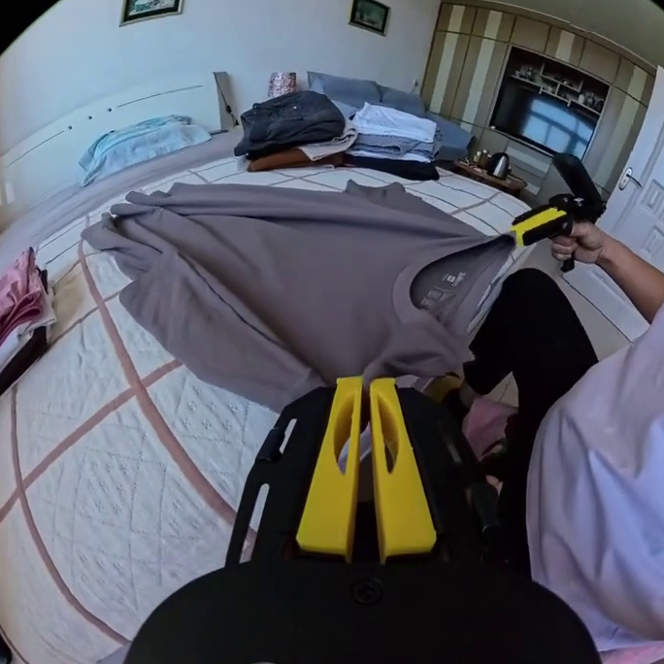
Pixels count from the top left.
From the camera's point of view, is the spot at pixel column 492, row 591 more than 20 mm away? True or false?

true

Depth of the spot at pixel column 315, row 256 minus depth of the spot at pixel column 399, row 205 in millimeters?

-177 mm

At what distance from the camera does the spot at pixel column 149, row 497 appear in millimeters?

171 mm

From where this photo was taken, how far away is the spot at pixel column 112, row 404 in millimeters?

214 mm

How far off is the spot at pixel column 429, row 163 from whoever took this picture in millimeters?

776 mm

